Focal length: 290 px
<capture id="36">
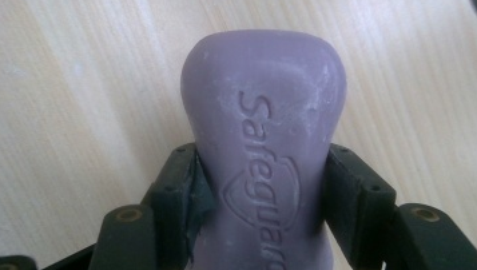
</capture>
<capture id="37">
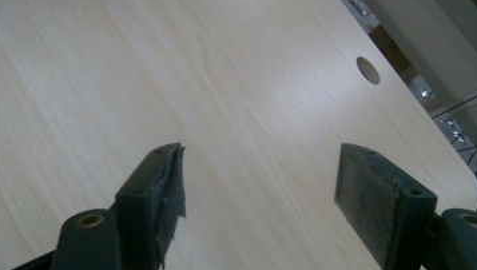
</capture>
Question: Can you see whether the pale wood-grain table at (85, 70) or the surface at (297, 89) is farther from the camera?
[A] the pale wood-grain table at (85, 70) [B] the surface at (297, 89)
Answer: B

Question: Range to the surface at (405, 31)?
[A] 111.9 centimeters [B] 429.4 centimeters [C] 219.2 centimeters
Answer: A

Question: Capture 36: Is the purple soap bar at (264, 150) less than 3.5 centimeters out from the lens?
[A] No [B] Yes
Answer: A

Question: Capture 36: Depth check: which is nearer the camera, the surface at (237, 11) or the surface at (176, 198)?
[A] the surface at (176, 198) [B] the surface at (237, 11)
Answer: A

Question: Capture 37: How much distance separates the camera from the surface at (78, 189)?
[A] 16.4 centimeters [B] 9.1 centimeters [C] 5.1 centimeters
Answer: A

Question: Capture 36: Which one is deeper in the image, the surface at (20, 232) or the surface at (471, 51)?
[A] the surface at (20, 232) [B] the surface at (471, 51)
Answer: B

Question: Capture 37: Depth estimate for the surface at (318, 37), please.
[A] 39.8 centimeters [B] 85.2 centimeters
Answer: A

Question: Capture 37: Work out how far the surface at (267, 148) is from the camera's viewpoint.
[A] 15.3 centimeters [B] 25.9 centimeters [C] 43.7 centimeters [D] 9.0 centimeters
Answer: B

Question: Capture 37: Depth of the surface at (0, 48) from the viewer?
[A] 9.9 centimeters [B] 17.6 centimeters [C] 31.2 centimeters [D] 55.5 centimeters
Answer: B

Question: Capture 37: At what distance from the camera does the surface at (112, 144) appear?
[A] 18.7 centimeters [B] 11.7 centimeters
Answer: A

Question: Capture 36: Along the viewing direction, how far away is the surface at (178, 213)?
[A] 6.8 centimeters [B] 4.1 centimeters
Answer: A

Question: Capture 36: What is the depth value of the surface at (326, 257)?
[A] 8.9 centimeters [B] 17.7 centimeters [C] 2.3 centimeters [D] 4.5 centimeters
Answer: A

